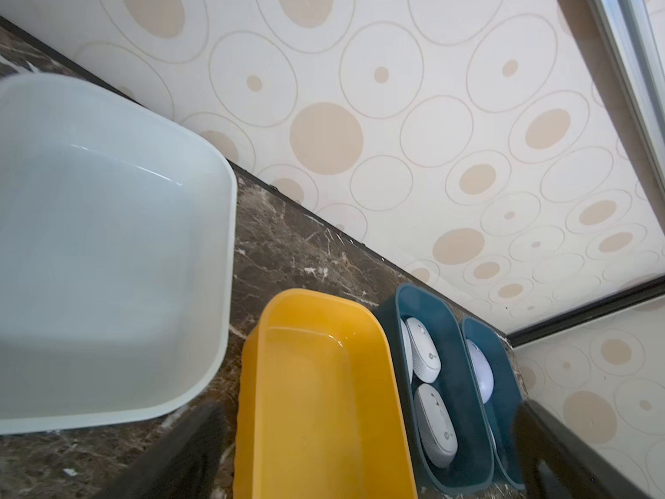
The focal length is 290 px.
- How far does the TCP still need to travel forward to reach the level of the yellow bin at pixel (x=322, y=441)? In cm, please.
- 12.4 cm
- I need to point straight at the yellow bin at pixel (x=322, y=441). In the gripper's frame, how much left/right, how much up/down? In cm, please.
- left: 4.5 cm, then down: 21.1 cm
